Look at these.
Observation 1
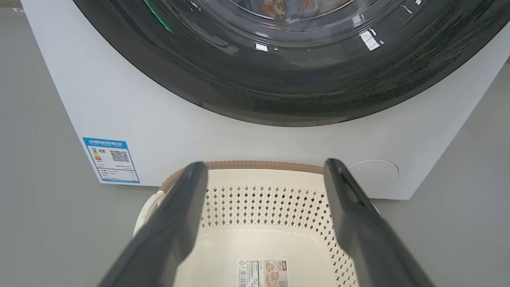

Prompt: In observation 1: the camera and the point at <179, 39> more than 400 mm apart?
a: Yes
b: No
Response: b

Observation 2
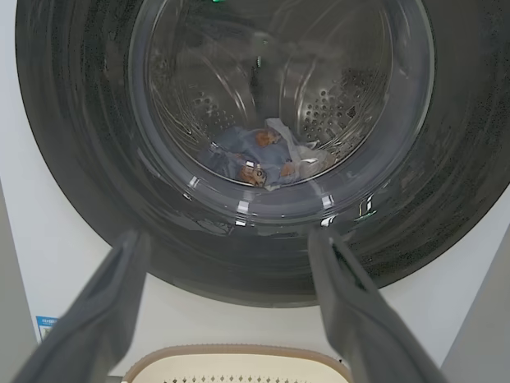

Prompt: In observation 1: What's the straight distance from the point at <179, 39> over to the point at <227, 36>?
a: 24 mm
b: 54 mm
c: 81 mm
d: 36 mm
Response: b

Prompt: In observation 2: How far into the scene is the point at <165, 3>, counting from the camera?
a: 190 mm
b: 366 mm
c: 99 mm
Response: b

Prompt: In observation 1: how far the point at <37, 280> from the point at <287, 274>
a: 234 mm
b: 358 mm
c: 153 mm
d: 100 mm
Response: b

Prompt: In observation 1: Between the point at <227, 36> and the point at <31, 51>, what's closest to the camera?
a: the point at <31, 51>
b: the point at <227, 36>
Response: b

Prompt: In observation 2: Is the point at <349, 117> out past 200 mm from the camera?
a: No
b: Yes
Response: b

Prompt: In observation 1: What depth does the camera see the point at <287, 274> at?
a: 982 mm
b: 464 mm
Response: b

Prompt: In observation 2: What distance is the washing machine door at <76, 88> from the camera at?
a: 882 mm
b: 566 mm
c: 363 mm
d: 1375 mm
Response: c

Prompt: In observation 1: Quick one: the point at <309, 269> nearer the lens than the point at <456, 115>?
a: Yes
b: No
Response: b

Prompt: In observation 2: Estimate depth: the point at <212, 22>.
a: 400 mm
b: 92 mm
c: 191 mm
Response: a

